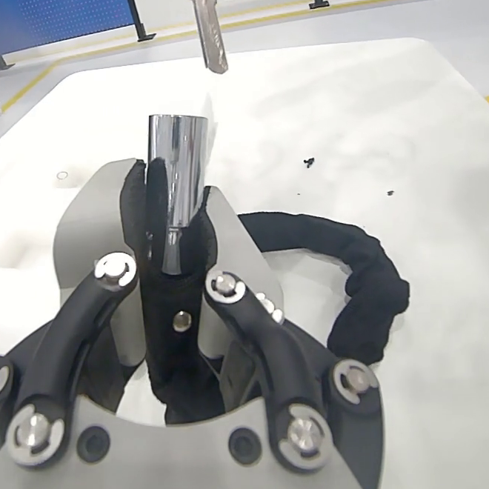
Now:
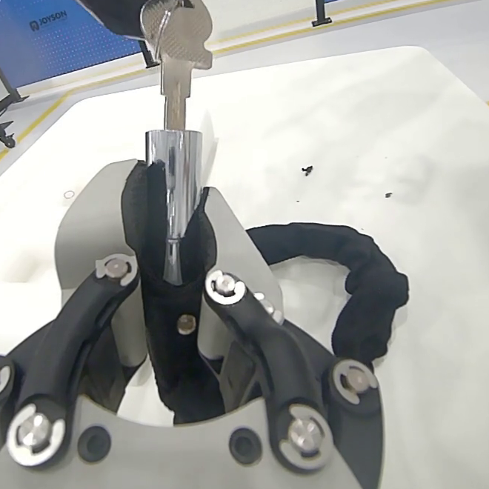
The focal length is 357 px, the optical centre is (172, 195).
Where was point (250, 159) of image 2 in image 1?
[250, 147]
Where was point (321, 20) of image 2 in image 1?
[318, 3]
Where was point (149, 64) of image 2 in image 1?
[141, 38]
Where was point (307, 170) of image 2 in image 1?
[309, 162]
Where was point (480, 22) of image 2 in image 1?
[476, 16]
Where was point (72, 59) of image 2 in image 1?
[61, 28]
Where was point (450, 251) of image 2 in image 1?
[450, 253]
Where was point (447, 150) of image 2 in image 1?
[448, 149]
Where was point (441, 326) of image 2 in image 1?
[440, 329]
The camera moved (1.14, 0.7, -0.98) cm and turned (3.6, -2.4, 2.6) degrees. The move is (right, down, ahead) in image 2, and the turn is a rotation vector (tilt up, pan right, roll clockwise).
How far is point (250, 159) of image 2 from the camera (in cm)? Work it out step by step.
In image 1: (250, 147)
Lens distortion: small
Corrected for the turn = (250, 147) rotated by (-3.6, 2.4, -2.6) degrees = (263, 165)
Parallax in x = 263 − 250 = 13 px
Pixels from centre = 263 − 172 = 91 px
Depth = (focal length × move right − pixels from centre × move ahead) / parallax = (357 × 1.14 − 91 × (-0.98)) / 13 = (406.98 − (-89.18)) / 13 = 496.16 / 13 = 38.2 cm
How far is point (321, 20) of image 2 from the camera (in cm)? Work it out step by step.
In image 1: (318, 3)
Lens distortion: too large to triangulate
Depth ≈ 262.9 cm
